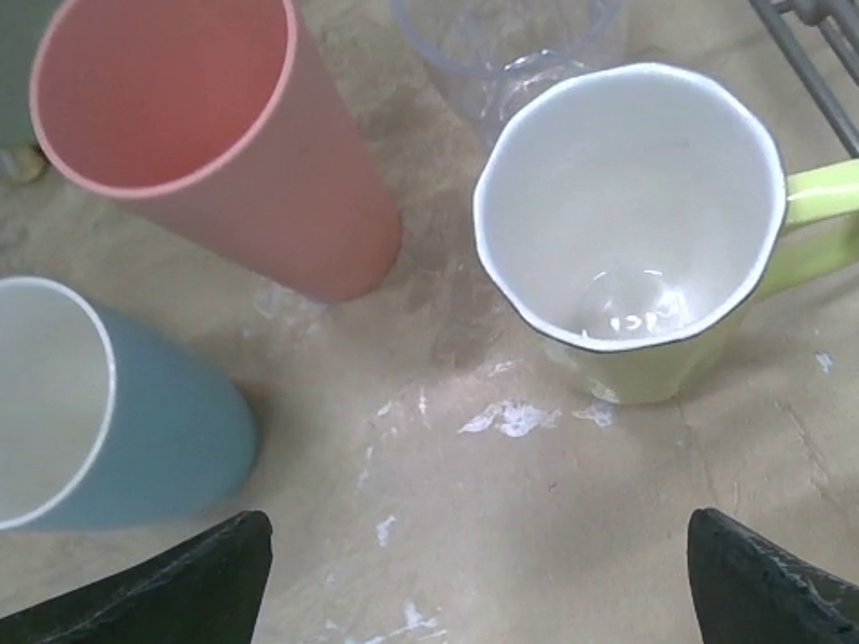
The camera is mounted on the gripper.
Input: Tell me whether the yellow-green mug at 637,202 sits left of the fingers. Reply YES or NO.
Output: NO.
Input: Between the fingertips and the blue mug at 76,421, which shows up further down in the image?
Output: The fingertips.
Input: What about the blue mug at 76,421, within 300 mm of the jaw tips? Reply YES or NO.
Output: YES.
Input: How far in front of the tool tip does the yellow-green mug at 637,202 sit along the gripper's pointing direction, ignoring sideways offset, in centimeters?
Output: About 14.1 cm.
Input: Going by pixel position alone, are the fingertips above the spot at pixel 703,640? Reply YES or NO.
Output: YES.
